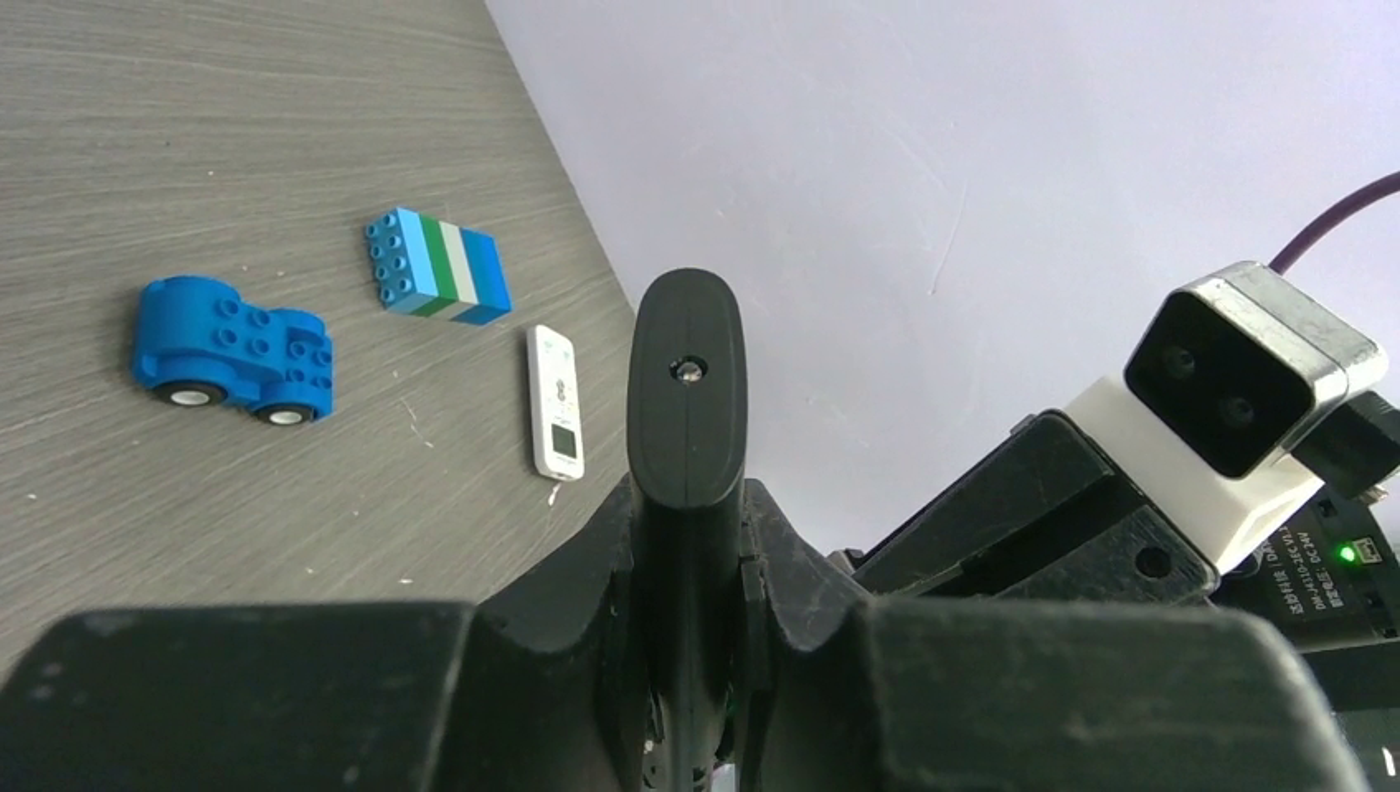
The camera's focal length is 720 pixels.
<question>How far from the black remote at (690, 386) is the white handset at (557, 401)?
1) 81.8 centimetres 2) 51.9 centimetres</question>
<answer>2)</answer>
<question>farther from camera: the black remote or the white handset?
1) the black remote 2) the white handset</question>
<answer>2)</answer>
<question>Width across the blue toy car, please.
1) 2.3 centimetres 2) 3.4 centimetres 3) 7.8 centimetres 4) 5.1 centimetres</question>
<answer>4)</answer>
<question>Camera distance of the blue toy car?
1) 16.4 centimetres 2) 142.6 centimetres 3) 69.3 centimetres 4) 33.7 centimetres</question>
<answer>4)</answer>
